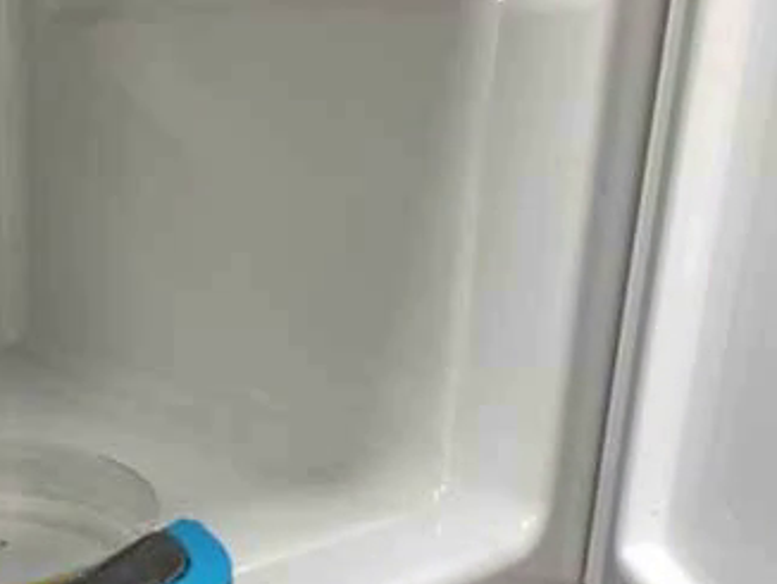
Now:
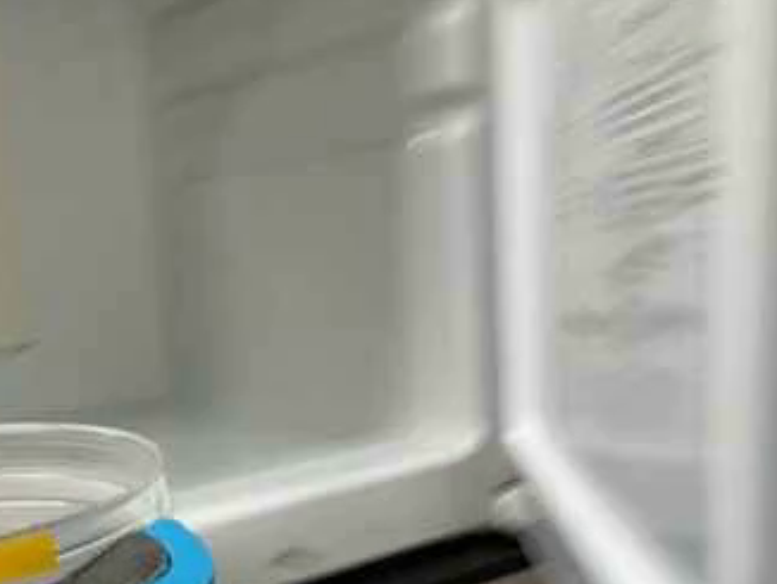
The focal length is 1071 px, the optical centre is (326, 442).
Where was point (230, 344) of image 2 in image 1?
[120, 282]
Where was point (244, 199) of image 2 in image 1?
[163, 51]
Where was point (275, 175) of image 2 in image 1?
[222, 18]
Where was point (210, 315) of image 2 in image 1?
[92, 231]
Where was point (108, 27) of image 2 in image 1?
out of view
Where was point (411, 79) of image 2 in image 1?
out of view
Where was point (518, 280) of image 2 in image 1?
[688, 286]
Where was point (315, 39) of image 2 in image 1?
out of view
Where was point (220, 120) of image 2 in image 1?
out of view
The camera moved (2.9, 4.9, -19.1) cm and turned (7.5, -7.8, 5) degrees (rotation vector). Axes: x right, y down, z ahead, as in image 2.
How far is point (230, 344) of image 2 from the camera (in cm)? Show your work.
In image 1: (120, 282)
Lens distortion: small
With the camera's turn undone = (120, 282) rotated by (-7.5, 7.8, -5) degrees = (263, 437)
Disparity in y = 437 - 344 = 93 px
Pixels from centre = 437 - 442 = -5 px
Depth = (focal length * move down - pixels from centre * move ahead) / disparity = (1071 * 4.9 - (-5) * (-19.1)) / 93 = (5247.9 - 95.5) / 93 = 5152.4 / 93 = 55.4 cm
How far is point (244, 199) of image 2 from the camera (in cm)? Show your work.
In image 1: (163, 51)
Lens distortion: small
With the camera's turn undone = (163, 51) rotated by (-7.5, 7.8, -5) degrees = (288, 216)
Disparity in x = 288 - 244 = 44 px
Pixels from centre = 288 - 326 = -38 px
Depth = (focal length * move right - pixels from centre * move ahead) / disparity = (1071 * 2.9 - (-38) * (-19.1)) / 44 = (3105.9 - 725.8) / 44 = 2380.1 / 44 = 54.1 cm
